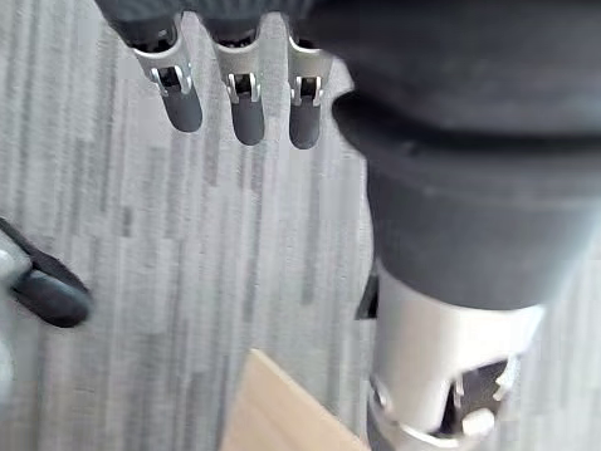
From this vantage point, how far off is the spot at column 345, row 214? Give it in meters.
0.770 m

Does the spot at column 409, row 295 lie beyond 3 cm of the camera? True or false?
true

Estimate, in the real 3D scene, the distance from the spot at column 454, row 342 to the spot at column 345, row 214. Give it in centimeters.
71.0 cm

